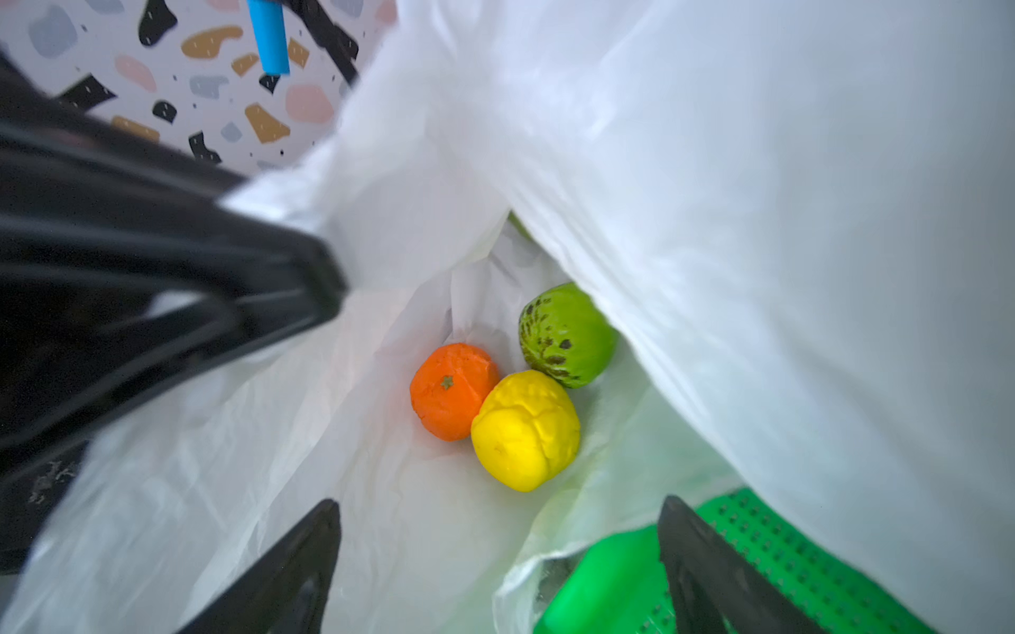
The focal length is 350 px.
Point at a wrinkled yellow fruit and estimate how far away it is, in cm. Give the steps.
Position in the image: (526, 430)
Opposite edges: (487, 470), (565, 392)
Size in the image = sqrt((565 - 487)^2 + (470 - 392)^2) = 110 px
Real size ≈ 7.0 cm
Depth = focal length * real size / size in the image = 350 * 7.0 / 110 = 22.3 cm
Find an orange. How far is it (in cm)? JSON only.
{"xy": [456, 377], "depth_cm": 26.2}
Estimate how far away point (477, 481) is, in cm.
26.4
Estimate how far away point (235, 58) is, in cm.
44.0
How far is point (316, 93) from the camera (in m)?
0.513
